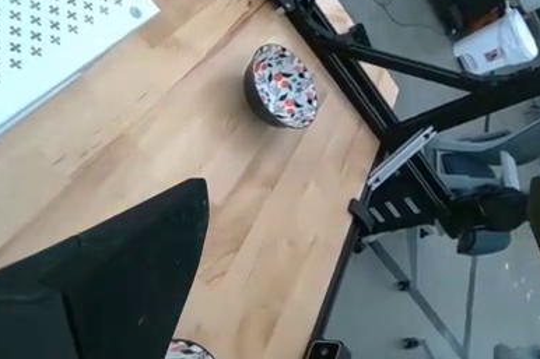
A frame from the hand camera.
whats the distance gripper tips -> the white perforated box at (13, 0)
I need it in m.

~0.295 m

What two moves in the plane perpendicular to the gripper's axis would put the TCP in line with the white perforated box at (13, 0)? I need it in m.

left 0.215 m; up 0.031 m

